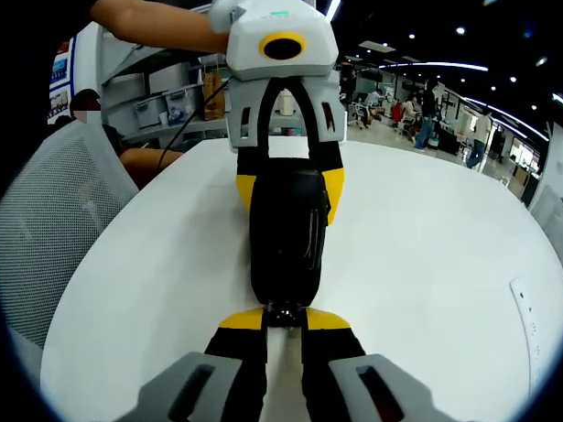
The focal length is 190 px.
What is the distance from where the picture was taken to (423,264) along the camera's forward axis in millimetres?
152

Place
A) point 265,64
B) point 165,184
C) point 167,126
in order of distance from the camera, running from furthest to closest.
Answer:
point 167,126 > point 165,184 > point 265,64

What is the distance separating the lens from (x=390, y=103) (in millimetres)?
4064

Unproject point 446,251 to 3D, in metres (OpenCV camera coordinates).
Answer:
(0.193, 0.045, 0.162)

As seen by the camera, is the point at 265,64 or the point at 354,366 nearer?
the point at 354,366

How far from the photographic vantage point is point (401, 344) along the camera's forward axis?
9.5 centimetres

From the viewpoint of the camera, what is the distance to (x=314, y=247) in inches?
4.07

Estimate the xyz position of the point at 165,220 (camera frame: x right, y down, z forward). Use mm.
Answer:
(-147, 10, 212)

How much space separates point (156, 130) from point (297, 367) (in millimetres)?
1343

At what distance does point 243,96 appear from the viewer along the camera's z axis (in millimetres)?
135

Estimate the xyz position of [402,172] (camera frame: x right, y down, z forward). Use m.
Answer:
(0.239, -0.079, 0.326)

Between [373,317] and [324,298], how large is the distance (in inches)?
1.66

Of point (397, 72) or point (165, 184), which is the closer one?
point (165, 184)

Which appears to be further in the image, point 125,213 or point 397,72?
point 397,72

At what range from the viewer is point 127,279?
0.451 feet

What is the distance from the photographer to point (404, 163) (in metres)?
0.366

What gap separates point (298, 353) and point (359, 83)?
230.95 inches

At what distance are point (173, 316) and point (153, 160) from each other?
2.254ft

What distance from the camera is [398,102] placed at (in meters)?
3.662

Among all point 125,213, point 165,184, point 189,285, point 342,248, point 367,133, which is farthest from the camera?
point 367,133

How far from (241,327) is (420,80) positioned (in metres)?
6.745

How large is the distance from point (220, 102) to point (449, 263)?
1.105m

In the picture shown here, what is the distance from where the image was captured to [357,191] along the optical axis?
261mm
